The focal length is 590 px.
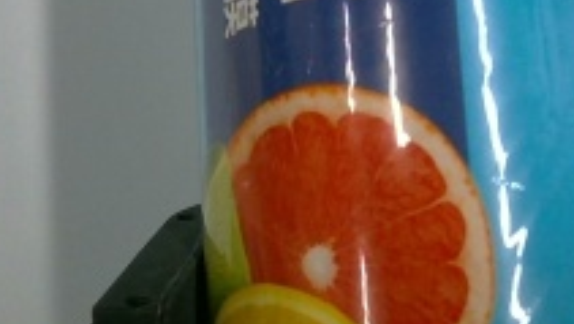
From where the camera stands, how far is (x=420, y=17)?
0.062 metres

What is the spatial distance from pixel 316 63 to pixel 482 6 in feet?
0.061

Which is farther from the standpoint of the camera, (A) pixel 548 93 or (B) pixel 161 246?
(B) pixel 161 246

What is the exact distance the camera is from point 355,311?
0.060 m

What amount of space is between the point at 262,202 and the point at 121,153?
14.0 centimetres

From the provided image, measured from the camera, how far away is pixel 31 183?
0.190m

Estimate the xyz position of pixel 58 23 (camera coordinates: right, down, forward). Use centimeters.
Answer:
(-7.0, -4.3, 19.8)

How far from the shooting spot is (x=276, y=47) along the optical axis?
0.068m

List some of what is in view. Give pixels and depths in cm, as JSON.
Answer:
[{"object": "roll", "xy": [401, 284], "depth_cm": 5.8}]

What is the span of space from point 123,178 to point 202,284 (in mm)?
121

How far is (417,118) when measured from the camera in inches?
2.40

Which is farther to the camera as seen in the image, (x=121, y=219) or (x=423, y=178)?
(x=121, y=219)

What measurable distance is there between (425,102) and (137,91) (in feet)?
0.509

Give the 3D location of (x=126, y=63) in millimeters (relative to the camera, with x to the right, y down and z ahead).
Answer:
(-51, -31, 203)

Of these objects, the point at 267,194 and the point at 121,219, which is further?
the point at 121,219

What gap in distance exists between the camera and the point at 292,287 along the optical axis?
6.3 cm

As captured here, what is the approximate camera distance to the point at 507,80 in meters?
0.061

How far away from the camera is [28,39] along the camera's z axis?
19.5 centimetres
